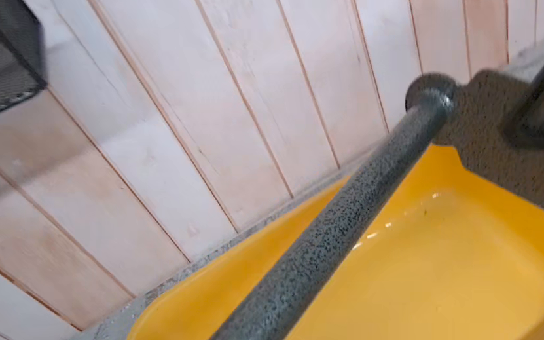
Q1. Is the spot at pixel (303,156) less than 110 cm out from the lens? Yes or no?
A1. yes

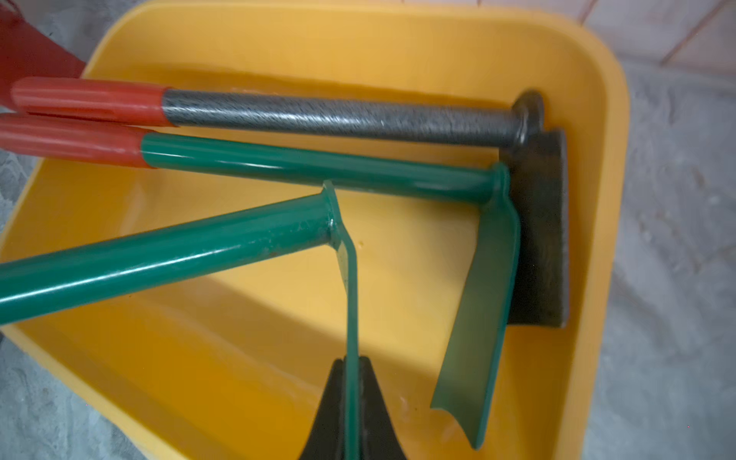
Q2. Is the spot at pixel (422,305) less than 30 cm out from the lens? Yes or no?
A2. yes

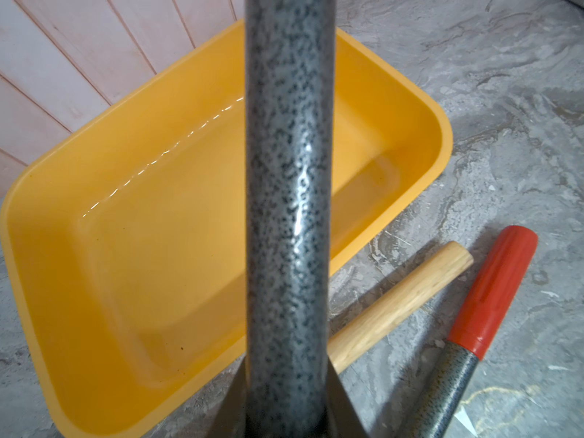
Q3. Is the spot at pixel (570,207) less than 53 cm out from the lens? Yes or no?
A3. yes

